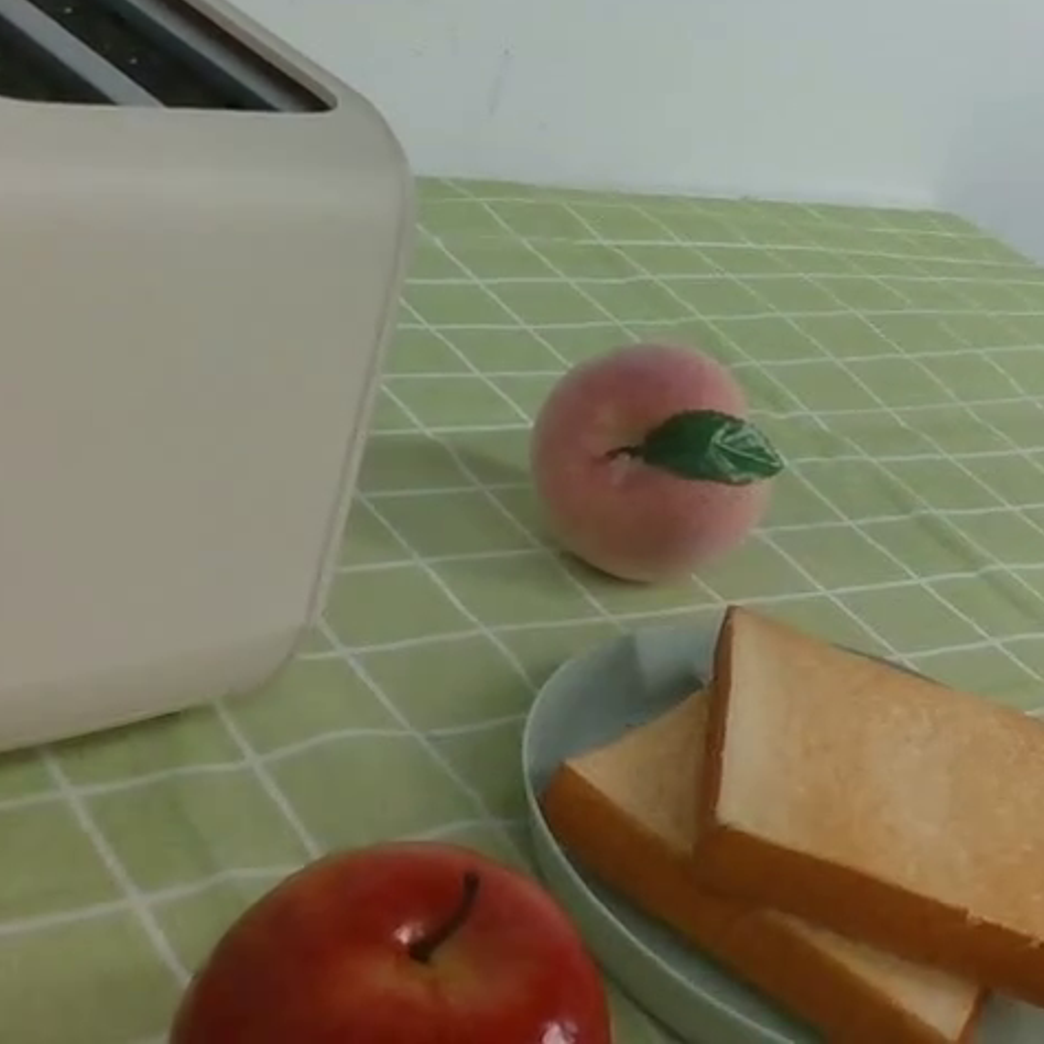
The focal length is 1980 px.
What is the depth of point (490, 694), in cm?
56.6
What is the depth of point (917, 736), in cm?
55.0
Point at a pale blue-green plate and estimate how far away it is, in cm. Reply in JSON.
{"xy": [637, 672], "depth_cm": 57.8}
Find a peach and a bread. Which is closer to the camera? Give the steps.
Peach: pixel (657, 463), depth ≈ 62.2 cm
Bread: pixel (912, 820), depth ≈ 51.1 cm
Depths: 51.1 < 62.2
Closer to the camera: bread
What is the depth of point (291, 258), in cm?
44.0
